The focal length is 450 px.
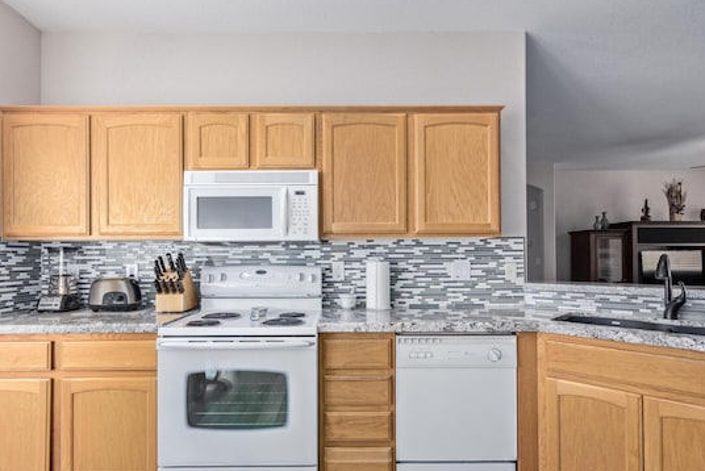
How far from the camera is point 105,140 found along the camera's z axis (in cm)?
241

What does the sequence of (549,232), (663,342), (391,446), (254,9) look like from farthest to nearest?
(549,232) → (254,9) → (391,446) → (663,342)

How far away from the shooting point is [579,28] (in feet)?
9.19

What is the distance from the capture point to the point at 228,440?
6.50ft

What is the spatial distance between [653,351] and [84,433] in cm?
248

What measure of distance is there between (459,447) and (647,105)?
386cm

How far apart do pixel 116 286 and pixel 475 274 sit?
2100mm

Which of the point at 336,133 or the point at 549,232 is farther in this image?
the point at 549,232

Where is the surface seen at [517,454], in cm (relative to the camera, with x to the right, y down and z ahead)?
(79, 105, 214)

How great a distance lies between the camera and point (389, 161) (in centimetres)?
247

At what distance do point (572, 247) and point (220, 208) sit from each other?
19.8 ft

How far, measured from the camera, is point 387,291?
2.57m

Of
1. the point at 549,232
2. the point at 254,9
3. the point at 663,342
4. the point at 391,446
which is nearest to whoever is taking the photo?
the point at 663,342

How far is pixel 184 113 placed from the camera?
2.44m

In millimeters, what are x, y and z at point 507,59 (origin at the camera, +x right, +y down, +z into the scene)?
(940, -1070, 2824)

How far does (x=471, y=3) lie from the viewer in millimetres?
2512

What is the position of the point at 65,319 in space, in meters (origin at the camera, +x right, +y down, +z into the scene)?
(-1.45, 0.42, 2.19)

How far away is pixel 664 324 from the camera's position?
2074 millimetres

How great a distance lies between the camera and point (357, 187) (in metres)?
2.46

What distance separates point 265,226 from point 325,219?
330mm

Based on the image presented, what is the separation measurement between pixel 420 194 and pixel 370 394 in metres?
1.08

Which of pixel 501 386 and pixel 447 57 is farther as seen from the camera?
pixel 447 57

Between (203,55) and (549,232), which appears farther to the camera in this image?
(549,232)
